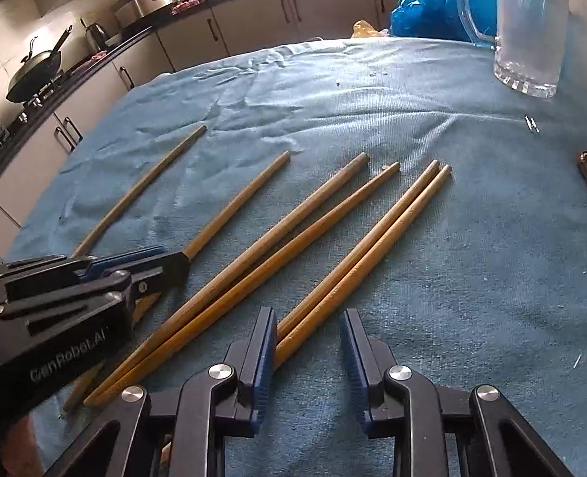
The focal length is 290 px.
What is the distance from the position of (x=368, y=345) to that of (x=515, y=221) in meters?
0.118

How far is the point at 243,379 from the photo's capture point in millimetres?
77

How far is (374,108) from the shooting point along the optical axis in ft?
0.714

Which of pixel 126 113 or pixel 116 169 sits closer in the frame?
pixel 116 169

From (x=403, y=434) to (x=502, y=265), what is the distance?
0.109 m

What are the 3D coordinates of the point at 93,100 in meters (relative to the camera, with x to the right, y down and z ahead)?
(-0.828, -0.568, 0.900)

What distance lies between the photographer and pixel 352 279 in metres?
0.135

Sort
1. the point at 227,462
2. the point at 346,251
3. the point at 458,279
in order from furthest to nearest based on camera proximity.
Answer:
the point at 346,251
the point at 458,279
the point at 227,462

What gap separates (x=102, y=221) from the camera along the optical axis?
0.700 feet

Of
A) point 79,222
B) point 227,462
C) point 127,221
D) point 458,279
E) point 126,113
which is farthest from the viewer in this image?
point 126,113

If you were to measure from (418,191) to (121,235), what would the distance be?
215mm

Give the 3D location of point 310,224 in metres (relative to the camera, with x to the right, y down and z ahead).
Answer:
(0.009, -0.008, 0.164)

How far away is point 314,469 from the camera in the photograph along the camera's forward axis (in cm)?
9.3

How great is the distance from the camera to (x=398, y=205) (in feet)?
0.503

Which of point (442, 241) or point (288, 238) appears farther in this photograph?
point (288, 238)

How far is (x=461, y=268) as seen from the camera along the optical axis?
5.02 inches

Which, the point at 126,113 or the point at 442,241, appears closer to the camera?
the point at 442,241

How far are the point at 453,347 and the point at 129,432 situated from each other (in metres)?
0.124

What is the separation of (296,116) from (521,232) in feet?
0.630

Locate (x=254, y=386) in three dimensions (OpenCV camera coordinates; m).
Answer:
(-0.011, 0.042, 0.076)

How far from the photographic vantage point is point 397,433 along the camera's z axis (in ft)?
0.207

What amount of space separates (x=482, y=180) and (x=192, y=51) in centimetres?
156.9

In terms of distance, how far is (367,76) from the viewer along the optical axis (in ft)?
0.848
